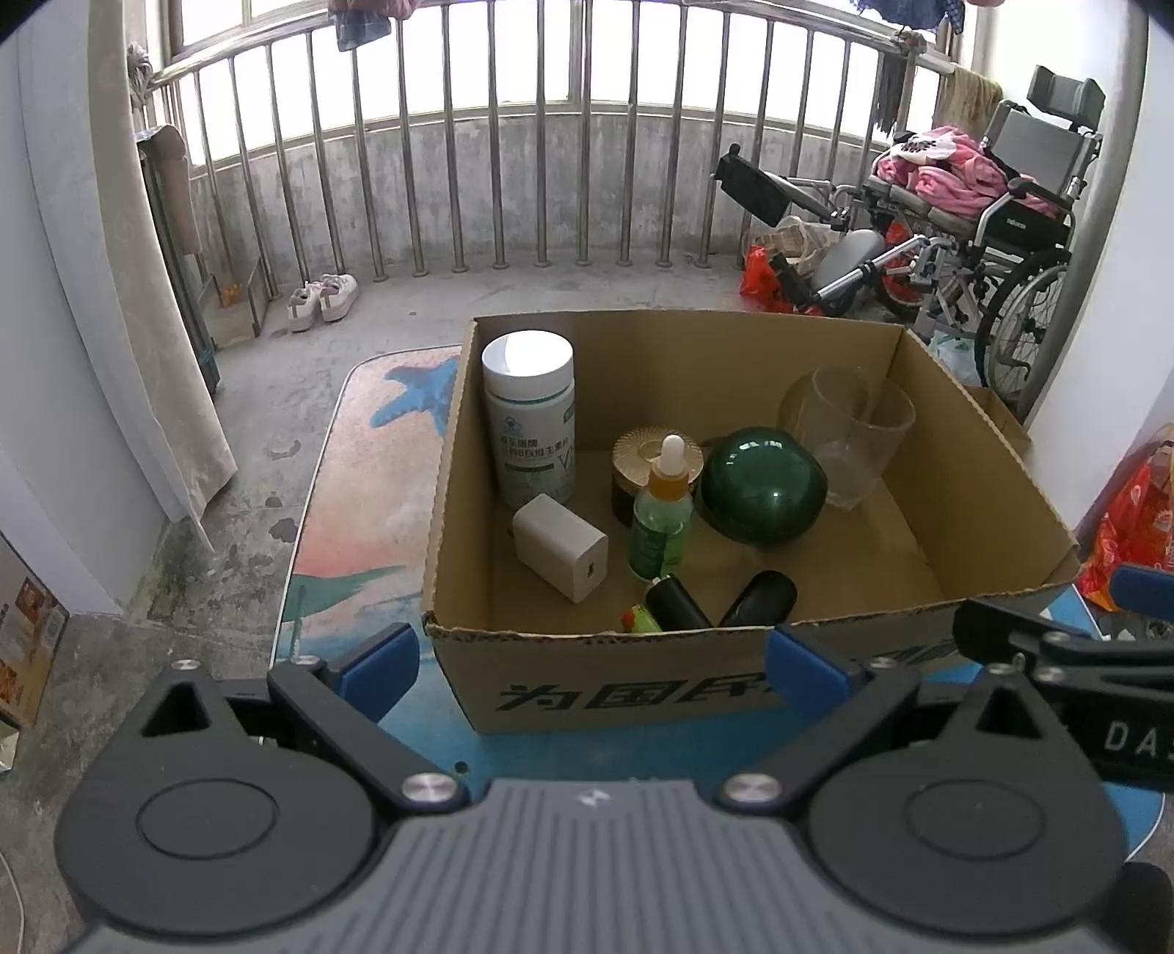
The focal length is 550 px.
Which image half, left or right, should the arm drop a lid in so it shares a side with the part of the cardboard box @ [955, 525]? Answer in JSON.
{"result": "right"}
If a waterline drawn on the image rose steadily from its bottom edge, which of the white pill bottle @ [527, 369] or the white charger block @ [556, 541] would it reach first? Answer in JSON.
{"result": "the white charger block"}
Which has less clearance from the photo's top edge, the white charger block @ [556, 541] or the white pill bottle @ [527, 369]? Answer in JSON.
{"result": "the white pill bottle"}
